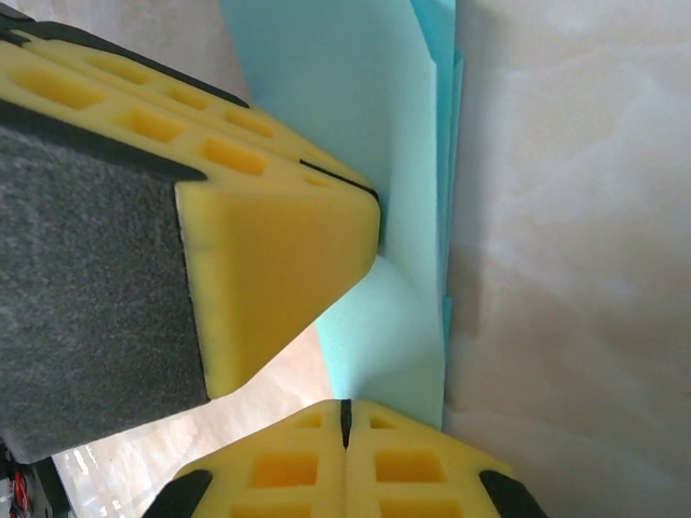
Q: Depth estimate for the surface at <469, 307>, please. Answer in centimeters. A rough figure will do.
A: 7 cm
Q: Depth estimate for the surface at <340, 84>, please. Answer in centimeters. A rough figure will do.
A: 8 cm
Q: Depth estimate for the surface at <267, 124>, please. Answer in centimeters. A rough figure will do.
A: 8 cm
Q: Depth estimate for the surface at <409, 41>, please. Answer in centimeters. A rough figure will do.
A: 7 cm
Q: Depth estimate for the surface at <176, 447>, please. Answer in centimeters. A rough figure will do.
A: 16 cm
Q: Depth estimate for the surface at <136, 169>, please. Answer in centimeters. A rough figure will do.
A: 5 cm
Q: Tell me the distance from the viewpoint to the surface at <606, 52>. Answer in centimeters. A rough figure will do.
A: 6 cm
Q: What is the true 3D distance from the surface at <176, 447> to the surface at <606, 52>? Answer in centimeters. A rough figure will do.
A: 18 cm
